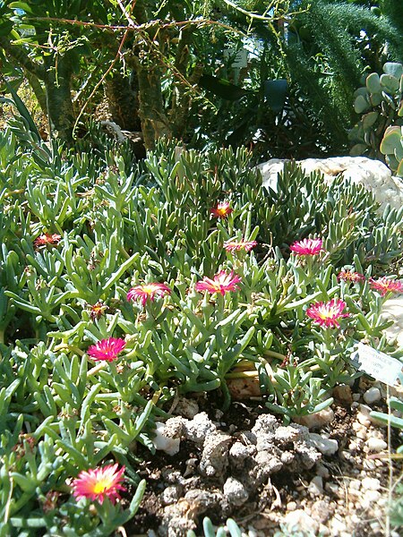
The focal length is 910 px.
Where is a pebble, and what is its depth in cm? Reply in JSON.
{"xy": [316, 419], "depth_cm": 104.5}
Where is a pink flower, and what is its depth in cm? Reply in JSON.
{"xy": [99, 483], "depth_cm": 84.2}
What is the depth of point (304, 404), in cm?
103.3
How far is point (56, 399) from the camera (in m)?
0.958
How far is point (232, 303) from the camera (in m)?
1.104
